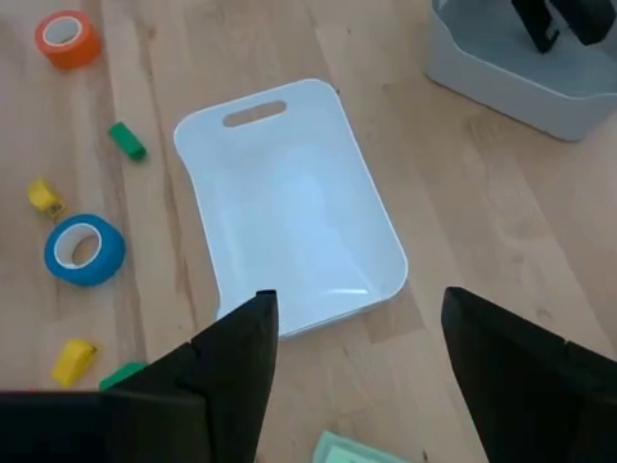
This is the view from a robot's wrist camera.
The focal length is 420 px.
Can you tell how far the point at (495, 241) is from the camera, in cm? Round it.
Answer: 37
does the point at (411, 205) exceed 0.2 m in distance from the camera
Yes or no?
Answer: yes
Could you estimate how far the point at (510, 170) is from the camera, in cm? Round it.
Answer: 40
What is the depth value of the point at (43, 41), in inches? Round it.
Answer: 18
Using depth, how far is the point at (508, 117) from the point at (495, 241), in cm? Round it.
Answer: 14
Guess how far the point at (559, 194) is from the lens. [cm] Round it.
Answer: 39
